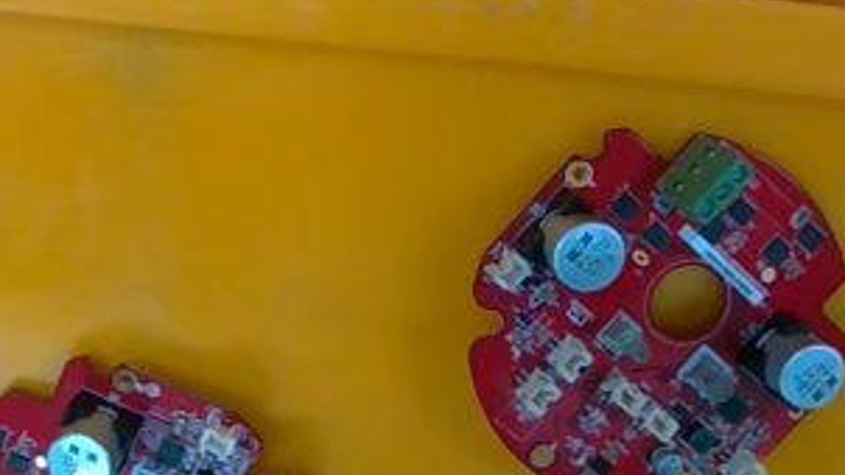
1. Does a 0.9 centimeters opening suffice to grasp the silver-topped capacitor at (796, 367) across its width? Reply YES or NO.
NO.
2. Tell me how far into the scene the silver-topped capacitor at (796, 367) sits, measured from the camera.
24.8 centimeters.
